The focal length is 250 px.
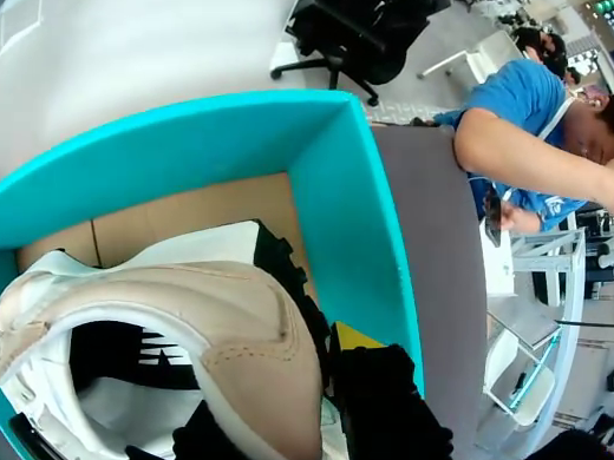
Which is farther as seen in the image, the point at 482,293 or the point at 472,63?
the point at 472,63

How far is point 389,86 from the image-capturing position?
1.36 metres

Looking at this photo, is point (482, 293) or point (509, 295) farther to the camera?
point (509, 295)

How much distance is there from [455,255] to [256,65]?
87.7 cm

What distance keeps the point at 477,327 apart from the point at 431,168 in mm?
299

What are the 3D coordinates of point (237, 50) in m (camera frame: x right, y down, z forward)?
(-0.234, -0.598, 0.646)

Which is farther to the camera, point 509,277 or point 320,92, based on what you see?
point 509,277

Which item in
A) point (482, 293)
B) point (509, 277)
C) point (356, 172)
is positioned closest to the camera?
point (356, 172)

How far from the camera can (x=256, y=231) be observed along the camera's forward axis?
0.12 meters

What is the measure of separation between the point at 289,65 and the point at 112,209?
3.763ft

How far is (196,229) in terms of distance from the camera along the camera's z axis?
0.21 m

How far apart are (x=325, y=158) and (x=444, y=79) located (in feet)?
7.26

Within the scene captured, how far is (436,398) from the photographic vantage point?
0.30 meters

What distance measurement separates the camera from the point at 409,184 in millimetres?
315

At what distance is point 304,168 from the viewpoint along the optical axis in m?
0.20

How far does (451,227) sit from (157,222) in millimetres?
387

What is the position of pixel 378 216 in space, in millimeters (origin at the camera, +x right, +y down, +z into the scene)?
(38, -7, 128)

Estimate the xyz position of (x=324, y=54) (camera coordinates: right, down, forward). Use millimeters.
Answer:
(62, -695, 807)

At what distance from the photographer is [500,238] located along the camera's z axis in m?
0.42

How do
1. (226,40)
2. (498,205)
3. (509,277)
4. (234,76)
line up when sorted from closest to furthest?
(498,205)
(226,40)
(509,277)
(234,76)

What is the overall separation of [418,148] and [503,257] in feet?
2.02

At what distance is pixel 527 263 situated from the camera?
0.99m

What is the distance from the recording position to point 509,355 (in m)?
0.96
